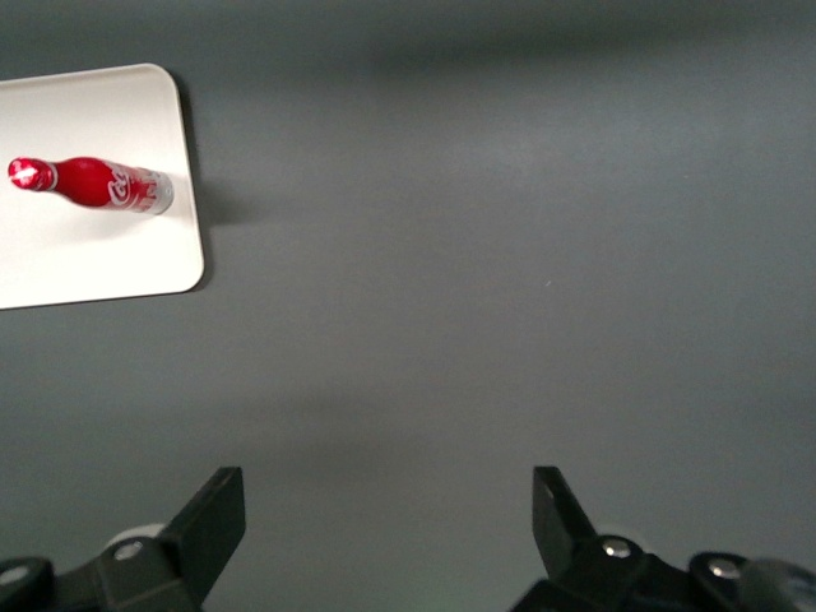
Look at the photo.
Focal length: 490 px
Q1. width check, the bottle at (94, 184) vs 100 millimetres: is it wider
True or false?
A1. false

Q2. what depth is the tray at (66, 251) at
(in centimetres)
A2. 60.2 centimetres from the camera.

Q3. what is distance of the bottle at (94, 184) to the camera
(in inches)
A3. Close to 18.3 inches.

